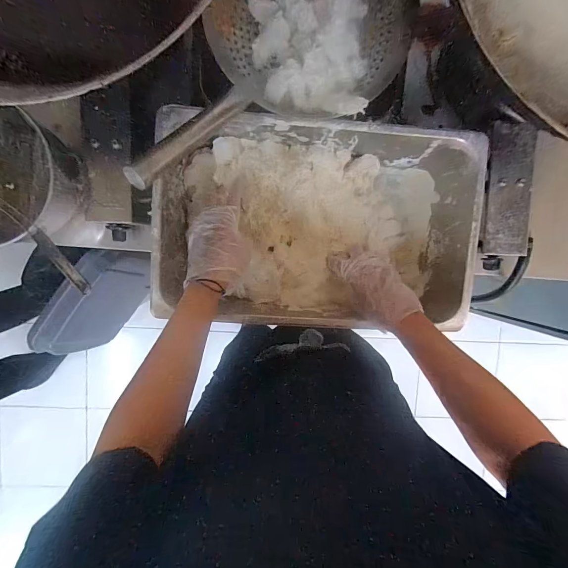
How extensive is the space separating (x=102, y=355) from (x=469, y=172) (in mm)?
1681

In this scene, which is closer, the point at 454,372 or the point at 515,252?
the point at 454,372

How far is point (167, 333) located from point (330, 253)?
1.057 feet

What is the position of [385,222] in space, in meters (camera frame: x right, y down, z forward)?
(0.198, -0.119, 0.615)

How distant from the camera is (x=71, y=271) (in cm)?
50.3

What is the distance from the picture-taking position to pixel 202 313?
1.450ft

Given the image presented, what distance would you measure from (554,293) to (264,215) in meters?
0.89

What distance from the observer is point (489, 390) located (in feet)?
1.33

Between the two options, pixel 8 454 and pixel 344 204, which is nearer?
pixel 344 204

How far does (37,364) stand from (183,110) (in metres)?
1.35

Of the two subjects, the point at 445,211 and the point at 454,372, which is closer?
the point at 454,372

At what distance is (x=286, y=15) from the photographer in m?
0.48

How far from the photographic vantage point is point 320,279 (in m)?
0.59

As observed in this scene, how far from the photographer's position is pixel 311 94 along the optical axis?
0.50 metres

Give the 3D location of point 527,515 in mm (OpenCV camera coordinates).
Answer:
(246, 235, 320)

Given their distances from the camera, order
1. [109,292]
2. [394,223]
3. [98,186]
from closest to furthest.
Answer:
[98,186] → [394,223] → [109,292]

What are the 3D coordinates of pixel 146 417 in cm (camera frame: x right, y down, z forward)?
(-17.3, 16.7, 39.7)

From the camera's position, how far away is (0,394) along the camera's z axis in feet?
4.08

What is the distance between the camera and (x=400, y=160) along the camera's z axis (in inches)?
23.59

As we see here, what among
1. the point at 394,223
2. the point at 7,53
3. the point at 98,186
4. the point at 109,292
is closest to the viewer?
the point at 7,53

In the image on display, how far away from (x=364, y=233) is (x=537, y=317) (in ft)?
2.40

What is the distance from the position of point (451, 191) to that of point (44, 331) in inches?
35.27

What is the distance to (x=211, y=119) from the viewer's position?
1.407 feet
